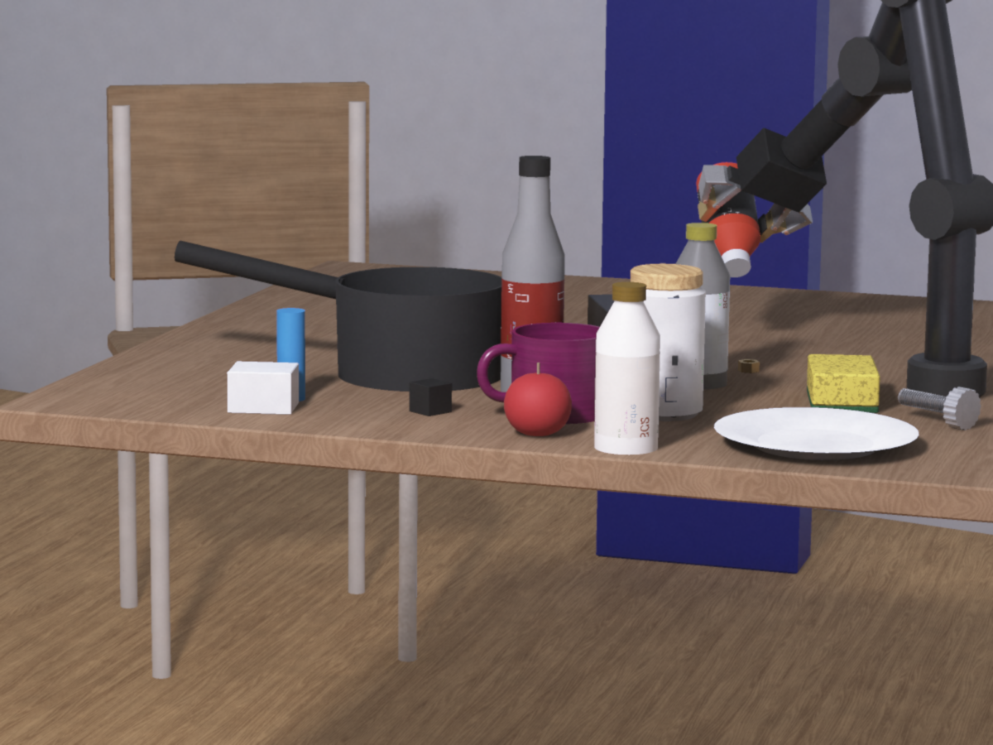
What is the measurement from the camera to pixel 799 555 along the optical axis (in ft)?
15.733

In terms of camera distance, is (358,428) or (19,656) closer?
(358,428)

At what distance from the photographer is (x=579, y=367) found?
2562 mm

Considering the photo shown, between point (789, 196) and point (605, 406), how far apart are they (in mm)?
519

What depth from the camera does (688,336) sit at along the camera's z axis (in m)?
2.570

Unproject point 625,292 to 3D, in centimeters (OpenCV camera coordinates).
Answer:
(11.3, -7.0, 243.7)

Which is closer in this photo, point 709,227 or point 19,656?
point 709,227

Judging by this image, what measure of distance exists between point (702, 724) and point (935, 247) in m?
1.472

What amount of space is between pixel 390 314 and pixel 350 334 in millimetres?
58

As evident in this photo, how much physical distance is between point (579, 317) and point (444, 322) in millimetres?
434

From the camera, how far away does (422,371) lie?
269.7cm

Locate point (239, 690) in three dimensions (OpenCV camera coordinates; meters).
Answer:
(-0.381, 0.472, 4.134)

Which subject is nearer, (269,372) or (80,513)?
(269,372)

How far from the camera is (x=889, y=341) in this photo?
9.783 ft

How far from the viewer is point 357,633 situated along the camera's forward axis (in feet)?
14.512

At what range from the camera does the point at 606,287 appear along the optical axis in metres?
3.291

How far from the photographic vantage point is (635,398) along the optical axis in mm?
2443
